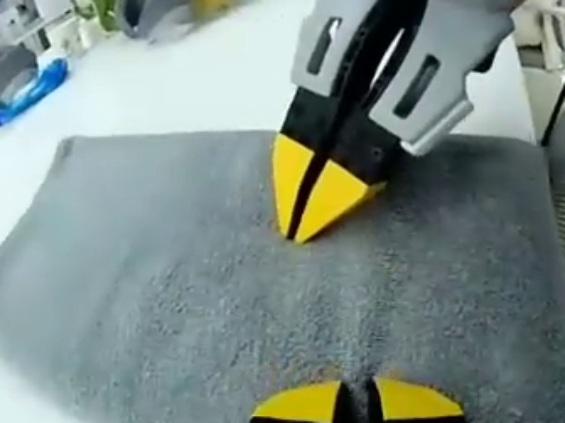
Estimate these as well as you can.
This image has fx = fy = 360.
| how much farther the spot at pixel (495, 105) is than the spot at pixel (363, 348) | 10 cm |
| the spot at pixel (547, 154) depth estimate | 19 cm |
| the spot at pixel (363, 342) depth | 13 cm |
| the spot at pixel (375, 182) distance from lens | 14 cm |
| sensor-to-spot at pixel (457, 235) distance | 15 cm |
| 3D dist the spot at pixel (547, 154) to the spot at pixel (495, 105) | 6 cm |
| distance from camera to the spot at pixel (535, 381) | 9 cm |
